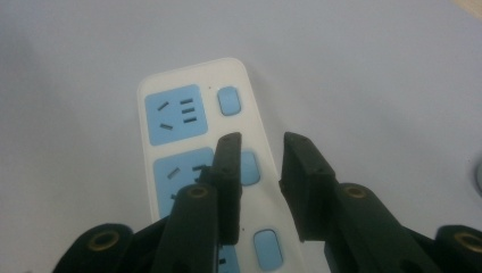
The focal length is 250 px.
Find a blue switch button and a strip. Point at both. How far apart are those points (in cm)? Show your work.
Blue switch button: at (248, 167), depth: about 13.4 cm
Strip: at (176, 122), depth: about 14.5 cm
Difference in the image plane: about 4.9 cm
Depth difference = 14.5 - 13.4 = 1.1 cm
Total distance = sqrt(difference in the image plane^2 + depth difference^2) = sqrt(4.9^2 + 1.1^2) = 5.0 cm
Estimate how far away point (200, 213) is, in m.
0.062
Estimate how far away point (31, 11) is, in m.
0.210
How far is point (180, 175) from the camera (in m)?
0.135
